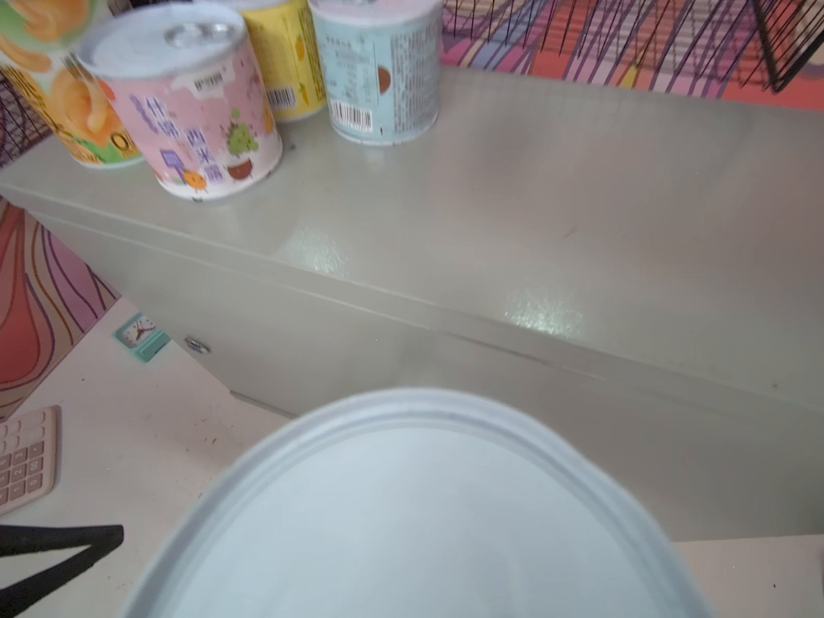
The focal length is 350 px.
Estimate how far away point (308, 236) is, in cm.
17.8
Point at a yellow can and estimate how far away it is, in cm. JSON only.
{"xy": [278, 22], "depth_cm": 19.5}
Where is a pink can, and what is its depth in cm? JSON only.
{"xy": [172, 61], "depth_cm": 15.4}
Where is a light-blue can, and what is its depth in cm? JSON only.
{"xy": [378, 37], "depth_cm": 17.5}
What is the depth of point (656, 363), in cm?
13.6
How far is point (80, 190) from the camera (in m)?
0.20
